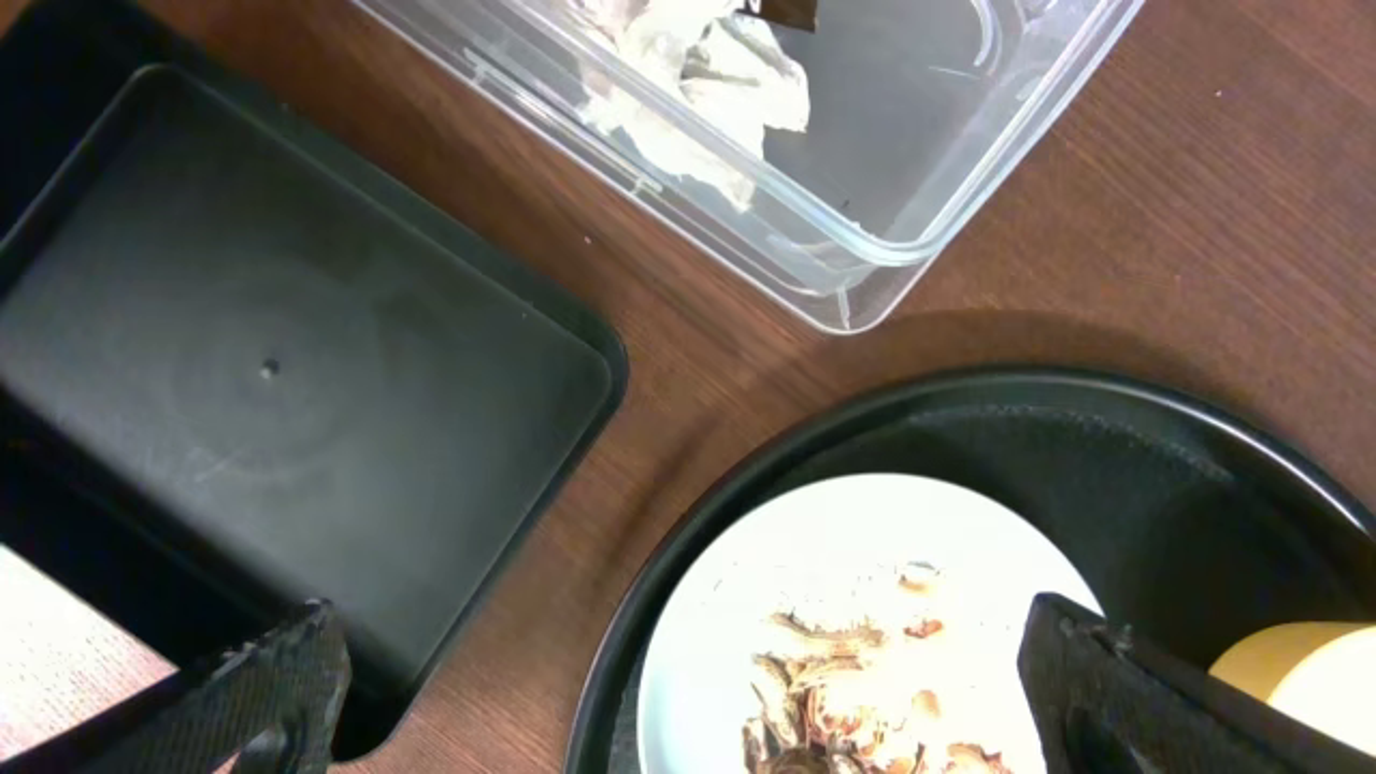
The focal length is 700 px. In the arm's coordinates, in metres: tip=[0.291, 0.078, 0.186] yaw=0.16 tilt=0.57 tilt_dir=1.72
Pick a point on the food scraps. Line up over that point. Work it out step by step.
Food scraps: pixel (837, 689)
Where the gripper would land: (682, 525)
Error right in the picture ≈ 0.062 m
Error up in the picture ≈ -0.064 m
Picture right, in the arm's axes = (cos(yaw), sin(yaw)) = (cos(0.16), sin(0.16)) = (0.987, 0.159)
Picture up, in the arm's axes = (-sin(yaw), cos(yaw)) = (-0.159, 0.987)
Move = error right × picture right + error up × picture up = 0.062 × (0.987, 0.159) + (-0.064) × (-0.159, 0.987) = (0.071, -0.053) m
Goal = tip + move = (0.291, 0.078) + (0.071, -0.053) = (0.362, 0.025) m
Distance to move = √(0.071² + (-0.053)²) = 0.089 m
Lined up before the move (within 0.02 m)? 0.089 ≥ 0.02, so no
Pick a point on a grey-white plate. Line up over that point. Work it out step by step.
Grey-white plate: pixel (863, 570)
Where the gripper would land: (682, 525)
Error right in the picture ≈ 0.073 m
Error up in the picture ≈ -0.018 m
Picture right, in the arm's axes = (cos(yaw), sin(yaw)) = (cos(0.16), sin(0.16)) = (0.987, 0.159)
Picture up, in the arm's axes = (-sin(yaw), cos(yaw)) = (-0.159, 0.987)
Move = error right × picture right + error up × picture up = 0.073 × (0.987, 0.159) + (-0.018) × (-0.159, 0.987) = (0.075, -0.006) m
Goal = tip + move = (0.291, 0.078) + (0.075, -0.006) = (0.366, 0.072) m
Distance to move = √(0.075² + (-0.006)²) = 0.075 m
Lined up before the move (within 0.02 m)? 0.075 ≥ 0.02, so no
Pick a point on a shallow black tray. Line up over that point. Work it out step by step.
Shallow black tray: pixel (261, 388)
Where the gripper would land: (682, 525)
Error right in the picture ≈ -0.179 m
Error up in the picture ≈ 0.054 m
Picture right, in the arm's axes = (cos(yaw), sin(yaw)) = (cos(0.16), sin(0.16)) = (0.987, 0.159)
Picture up, in the arm's axes = (-sin(yaw), cos(yaw)) = (-0.159, 0.987)
Move = error right × picture right + error up × picture up = -0.179 × (0.987, 0.159) + 0.054 × (-0.159, 0.987) = (-0.185, 0.025) m
Goal = tip + move = (0.291, 0.078) + (-0.185, 0.025) = (0.106, 0.103) m
Distance to move = √((-0.185)² + 0.025²) = 0.187 m
Lined up before the move (within 0.02 m)? 0.187 ≥ 0.02, so no
